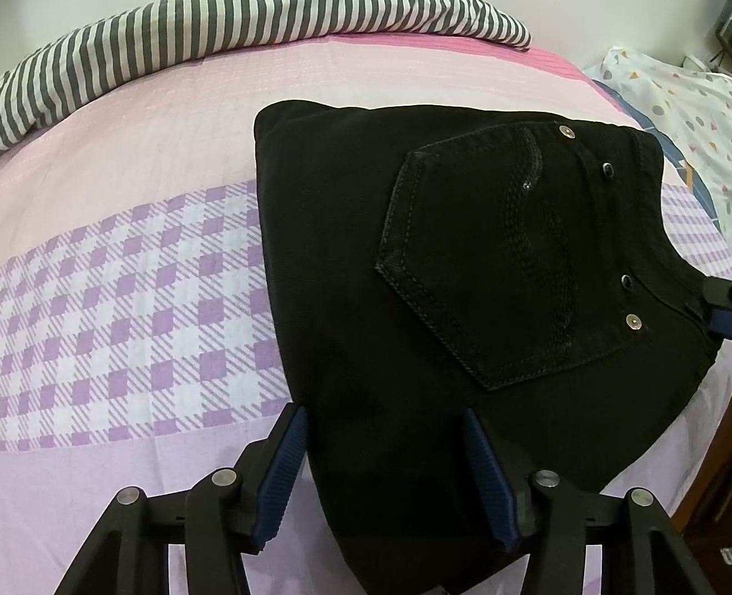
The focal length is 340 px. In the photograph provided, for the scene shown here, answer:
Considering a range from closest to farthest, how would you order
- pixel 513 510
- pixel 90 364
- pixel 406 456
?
pixel 513 510 → pixel 406 456 → pixel 90 364

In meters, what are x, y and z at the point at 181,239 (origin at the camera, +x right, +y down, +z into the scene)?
(-0.101, -0.033, 0.166)

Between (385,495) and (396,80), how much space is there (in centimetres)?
32.7

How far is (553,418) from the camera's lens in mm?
110

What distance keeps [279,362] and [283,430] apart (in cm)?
5.0

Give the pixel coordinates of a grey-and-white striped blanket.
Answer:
(171, 34)

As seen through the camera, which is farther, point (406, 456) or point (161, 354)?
point (161, 354)

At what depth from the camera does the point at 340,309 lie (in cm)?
11.8

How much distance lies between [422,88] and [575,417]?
0.29 m

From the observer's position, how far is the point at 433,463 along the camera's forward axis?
0.337ft

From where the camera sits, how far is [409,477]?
0.10 meters

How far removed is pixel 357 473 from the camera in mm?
104

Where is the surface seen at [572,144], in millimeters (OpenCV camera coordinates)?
(105, -82, 142)

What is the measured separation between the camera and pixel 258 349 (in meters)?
0.14

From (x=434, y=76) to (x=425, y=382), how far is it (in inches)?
12.67

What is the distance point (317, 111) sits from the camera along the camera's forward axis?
151 millimetres

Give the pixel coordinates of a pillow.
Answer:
[715,127]

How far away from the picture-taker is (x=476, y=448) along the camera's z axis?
90 millimetres

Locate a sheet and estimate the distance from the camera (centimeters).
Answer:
[104, 289], 14.7 centimeters

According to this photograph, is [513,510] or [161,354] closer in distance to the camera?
[513,510]
